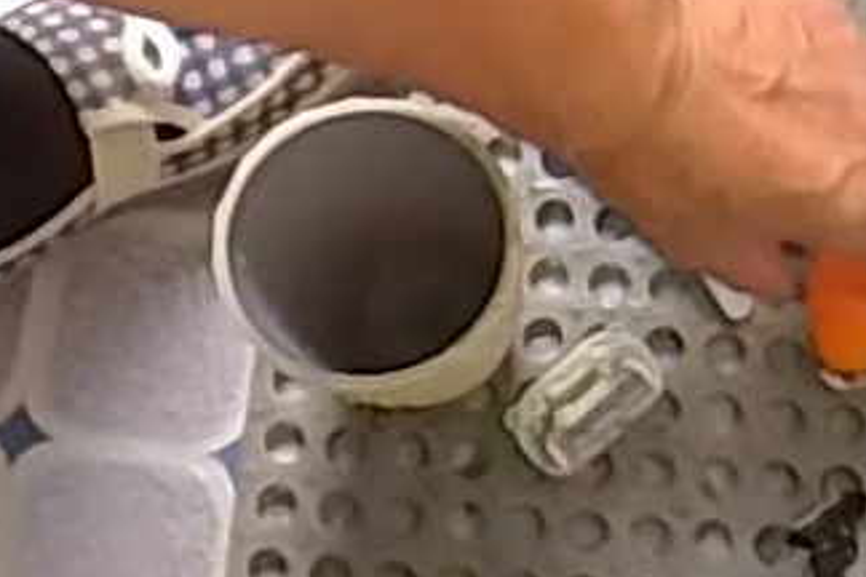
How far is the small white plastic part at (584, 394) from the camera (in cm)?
55.8
